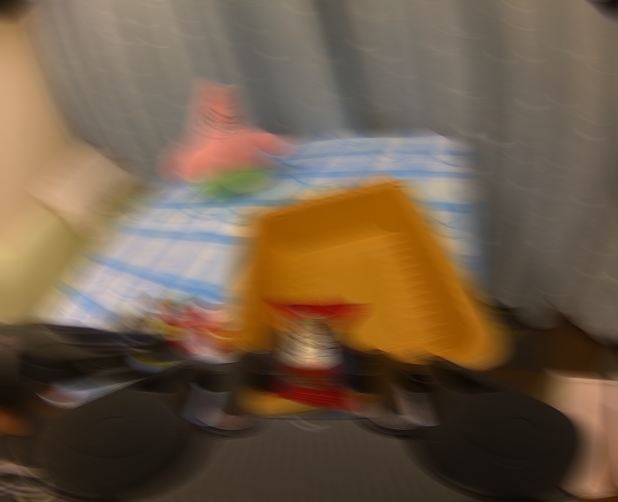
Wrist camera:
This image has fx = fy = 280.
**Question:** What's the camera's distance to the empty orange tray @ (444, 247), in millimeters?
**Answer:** Around 253 mm

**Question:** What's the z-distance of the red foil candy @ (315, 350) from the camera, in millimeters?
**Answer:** Around 129 mm

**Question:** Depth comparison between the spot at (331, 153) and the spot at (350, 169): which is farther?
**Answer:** The spot at (331, 153)

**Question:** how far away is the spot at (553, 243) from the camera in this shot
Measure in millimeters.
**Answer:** Around 678 mm

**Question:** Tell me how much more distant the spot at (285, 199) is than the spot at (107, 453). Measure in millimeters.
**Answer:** Around 494 mm

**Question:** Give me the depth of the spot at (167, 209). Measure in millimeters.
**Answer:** Around 668 mm

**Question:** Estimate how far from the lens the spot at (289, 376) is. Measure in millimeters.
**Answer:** Around 126 mm

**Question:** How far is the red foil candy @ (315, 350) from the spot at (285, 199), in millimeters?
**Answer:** Around 439 mm

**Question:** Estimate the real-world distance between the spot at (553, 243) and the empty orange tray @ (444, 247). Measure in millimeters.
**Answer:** Around 785 mm

